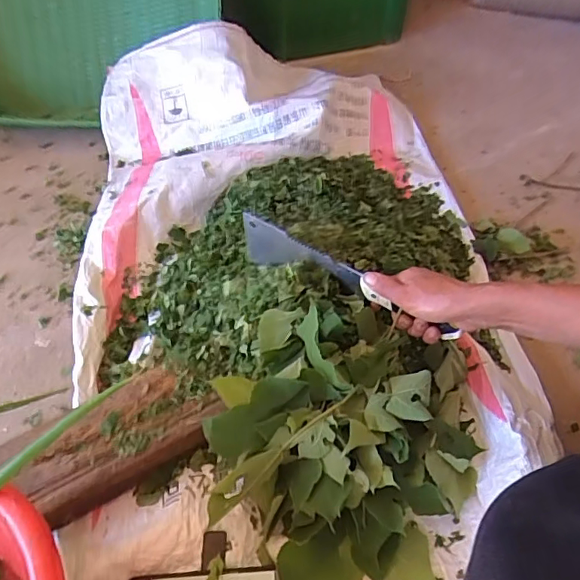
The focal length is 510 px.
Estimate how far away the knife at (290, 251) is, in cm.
62.2
